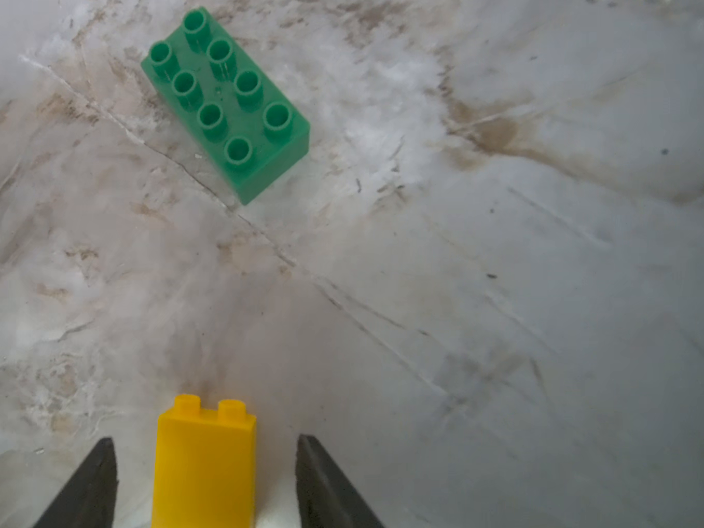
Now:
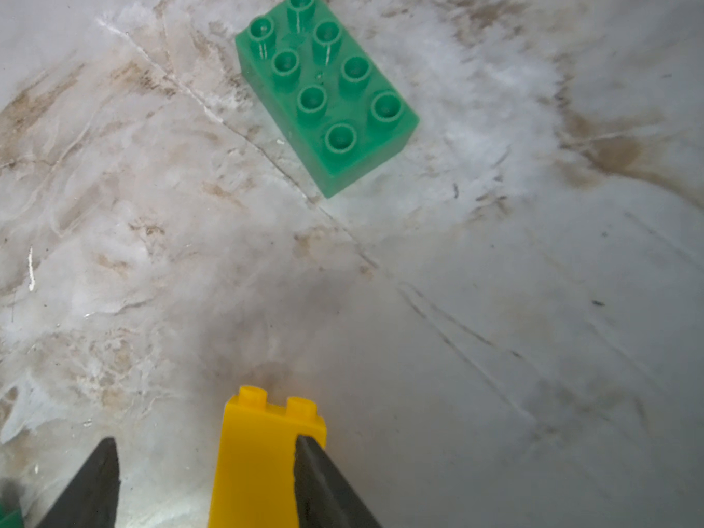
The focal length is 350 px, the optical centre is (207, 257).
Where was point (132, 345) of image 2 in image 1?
[76, 368]
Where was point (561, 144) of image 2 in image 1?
[448, 131]
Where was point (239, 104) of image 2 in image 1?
[158, 124]
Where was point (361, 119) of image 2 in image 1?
[258, 128]
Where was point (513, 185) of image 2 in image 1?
[409, 174]
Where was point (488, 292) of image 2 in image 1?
[395, 277]
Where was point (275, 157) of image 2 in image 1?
[194, 171]
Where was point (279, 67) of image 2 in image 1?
[179, 88]
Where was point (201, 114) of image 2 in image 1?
[124, 137]
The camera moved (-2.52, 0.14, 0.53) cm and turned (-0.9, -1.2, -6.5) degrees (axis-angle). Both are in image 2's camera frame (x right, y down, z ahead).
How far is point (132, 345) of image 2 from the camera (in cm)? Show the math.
Same point in image 1: (76, 368)
Lens distortion: small, but non-square pixels can throw off triangulation
Estimated depth ≈ 13.9 cm
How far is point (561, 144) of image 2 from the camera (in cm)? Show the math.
Same point in image 1: (448, 131)
Lens distortion: small, but non-square pixels can throw off triangulation
Estimated depth ≈ 11.4 cm
